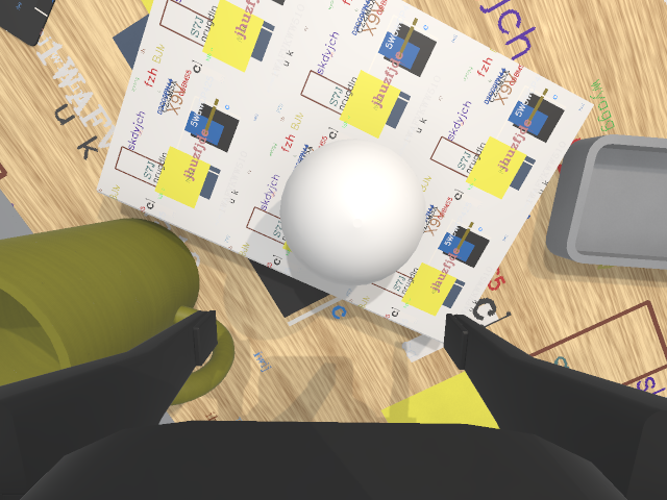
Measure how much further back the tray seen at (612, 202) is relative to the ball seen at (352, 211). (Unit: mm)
73

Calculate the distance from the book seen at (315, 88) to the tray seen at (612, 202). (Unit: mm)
168

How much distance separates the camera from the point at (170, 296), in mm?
150

